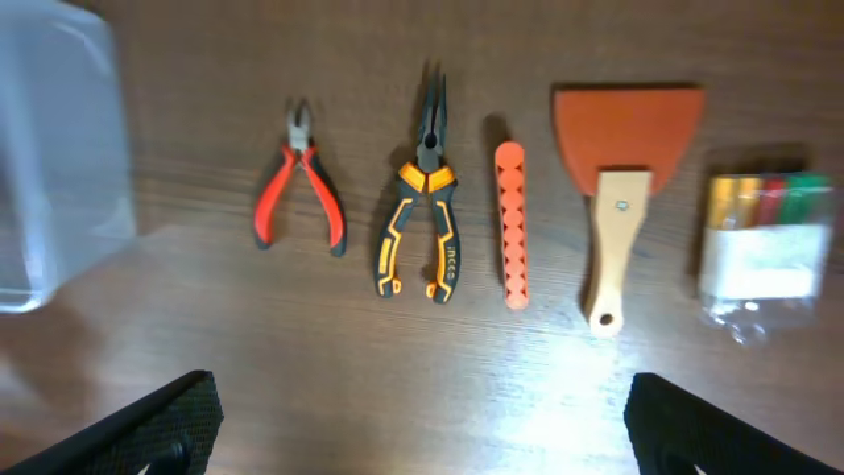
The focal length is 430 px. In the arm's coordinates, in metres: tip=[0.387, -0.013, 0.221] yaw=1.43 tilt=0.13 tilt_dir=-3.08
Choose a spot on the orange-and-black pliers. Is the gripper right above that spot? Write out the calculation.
Orange-and-black pliers: at (426, 177)
Spot straight below the gripper: (428, 196)
Error right in the picture ~ -0.002 m
Error up in the picture ~ 0.013 m
Picture right, in the arm's axes = (cos(yaw), sin(yaw)) = (cos(1.43), sin(1.43)) = (0.140, 0.990)
Picture up, in the arm's axes = (-sin(yaw), cos(yaw)) = (-0.990, 0.140)
Move = error right * picture right + error up * picture up = -0.002 * (0.140, 0.990) + 0.013 * (-0.990, 0.140) = (-0.013, 0.000) m
Target = tip + move = (0.387, -0.013) + (-0.013, 0.000) = (0.374, -0.013) m
Length of the move = sqrt((-0.013)**2 + 0.000**2) = 0.013 m
Lined up (within 0.02 m)? 0.013 < 0.02, so yes
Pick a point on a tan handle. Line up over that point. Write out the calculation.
Tan handle: at (620, 202)
Spot straight below the gripper: (428, 196)
Error right in the picture ~ 0.133 m
Error up in the picture ~ -0.002 m
Picture right, in the arm's axes = (cos(yaw), sin(yaw)) = (cos(1.43), sin(1.43)) = (0.140, 0.990)
Picture up, in the arm's axes = (-sin(yaw), cos(yaw)) = (-0.990, 0.140)
Move = error right * picture right + error up * picture up = 0.133 * (0.140, 0.990) + (-0.002) * (-0.990, 0.140) = (0.021, 0.131) m
Target = tip + move = (0.387, -0.013) + (0.021, 0.131) = (0.408, 0.118) m
Length of the move = sqrt(0.021**2 + 0.131**2) = 0.133 m
Lined up to begin with (within 0.02 m)? 0.133 >= 0.02, so no
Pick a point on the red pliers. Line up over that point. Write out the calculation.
Red pliers: at (297, 151)
Spot straight below the gripper: (428, 196)
Error right in the picture ~ -0.093 m
Error up in the picture ~ 0.030 m
Picture right, in the arm's axes = (cos(yaw), sin(yaw)) = (cos(1.43), sin(1.43)) = (0.140, 0.990)
Picture up, in the arm's axes = (-sin(yaw), cos(yaw)) = (-0.990, 0.140)
Move = error right * picture right + error up * picture up = -0.093 * (0.140, 0.990) + 0.030 * (-0.990, 0.140) = (-0.043, -0.088) m
Target = tip + move = (0.387, -0.013) + (-0.043, -0.088) = (0.344, -0.101) m
Length of the move = sqrt((-0.043)**2 + (-0.088)**2) = 0.098 m
Lined up to begin with (within 0.02 m)? 0.098 >= 0.02, so no
